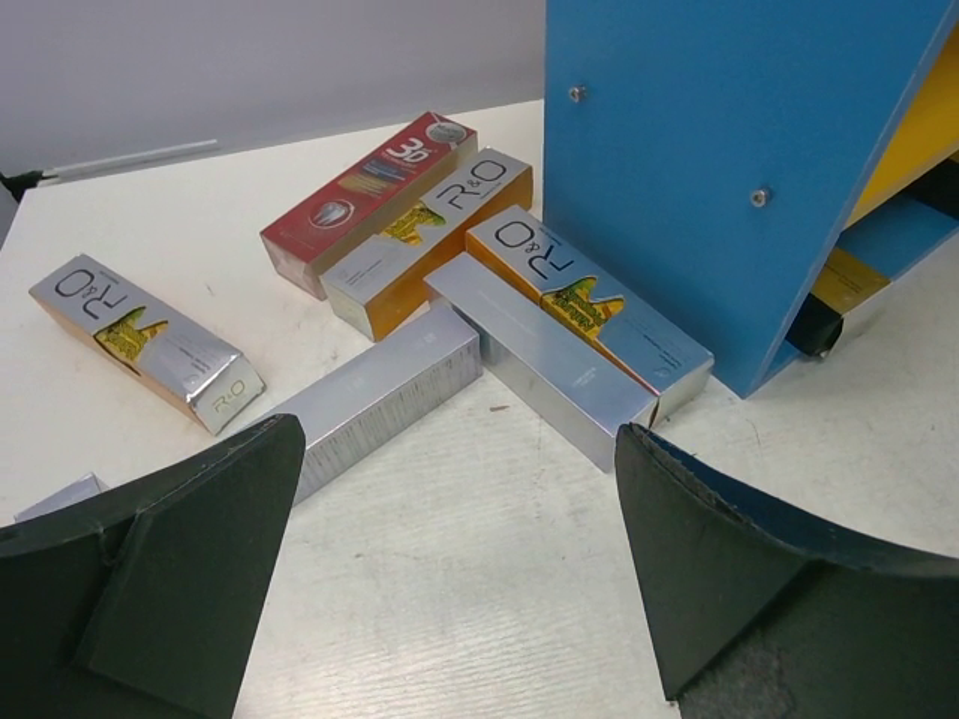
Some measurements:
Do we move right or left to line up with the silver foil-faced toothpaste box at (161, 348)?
Confirmed: left.

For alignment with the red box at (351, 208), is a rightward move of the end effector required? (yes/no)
No.

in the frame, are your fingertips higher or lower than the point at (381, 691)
The fingertips are higher in the frame.

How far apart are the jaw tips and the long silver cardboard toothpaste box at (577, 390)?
Looks like 0.19 m.

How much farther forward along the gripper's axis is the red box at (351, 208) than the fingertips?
Around 0.30 m forward.

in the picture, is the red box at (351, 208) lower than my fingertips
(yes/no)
No.

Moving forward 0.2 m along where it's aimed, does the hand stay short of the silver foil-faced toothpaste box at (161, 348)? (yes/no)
No.

